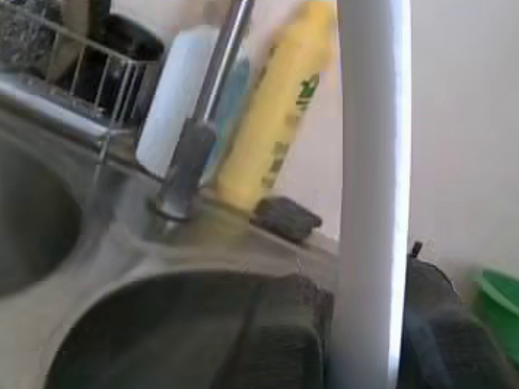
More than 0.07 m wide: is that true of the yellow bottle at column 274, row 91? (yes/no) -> no
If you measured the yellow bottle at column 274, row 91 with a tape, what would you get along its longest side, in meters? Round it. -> about 0.19 m
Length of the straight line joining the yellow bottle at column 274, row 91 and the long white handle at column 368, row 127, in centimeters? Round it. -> about 44 cm
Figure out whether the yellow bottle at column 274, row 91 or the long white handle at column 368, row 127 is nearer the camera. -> the long white handle
